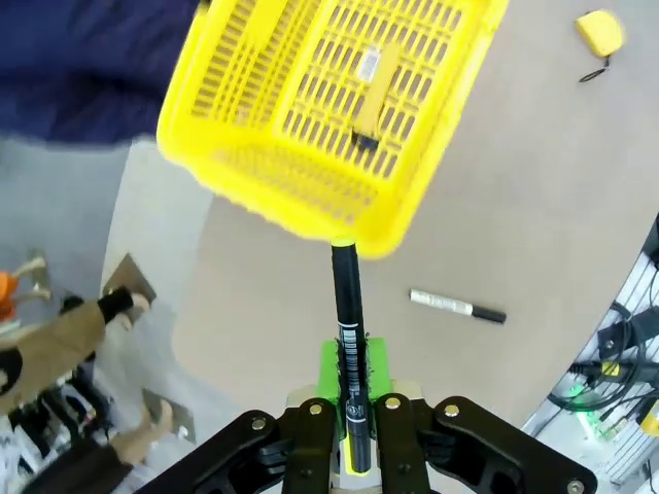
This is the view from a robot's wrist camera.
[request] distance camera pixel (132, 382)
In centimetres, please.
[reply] 201.6 cm.
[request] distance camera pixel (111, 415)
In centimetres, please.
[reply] 219.5 cm.
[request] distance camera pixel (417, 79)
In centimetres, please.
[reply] 42.7 cm.
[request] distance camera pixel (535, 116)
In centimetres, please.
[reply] 40.0 cm.
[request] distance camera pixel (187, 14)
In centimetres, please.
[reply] 41.0 cm.
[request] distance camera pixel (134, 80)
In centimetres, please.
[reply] 46.8 cm.
